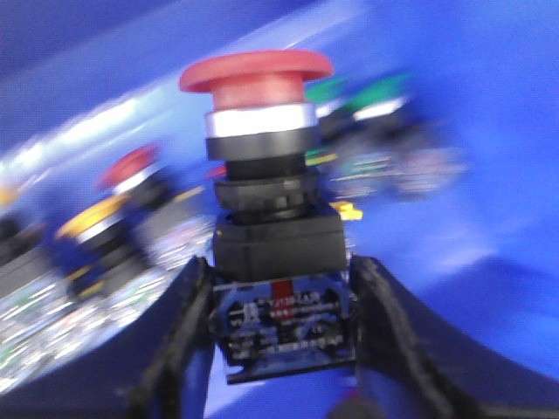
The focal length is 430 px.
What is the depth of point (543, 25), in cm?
17.1
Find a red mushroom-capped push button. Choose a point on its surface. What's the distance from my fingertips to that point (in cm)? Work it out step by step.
Where the fingertips would meet: pixel (278, 313), depth ≈ 11.6 cm
Red mushroom-capped push button: pixel (257, 78), depth ≈ 9.5 cm
Forward = object depth - fingertip depth = 9.5 - 11.6 = -2.1 cm
Right of the fingertips ≈ -0.5 cm
Down from the fingertips ≈ -5.8 cm
Straight-line distance = √(forward² + right² + down²) = √((-2.1)² + (-0.5)² + (-5.8)²) = 6.2 cm
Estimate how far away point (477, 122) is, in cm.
23.6
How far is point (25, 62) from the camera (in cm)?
27.4
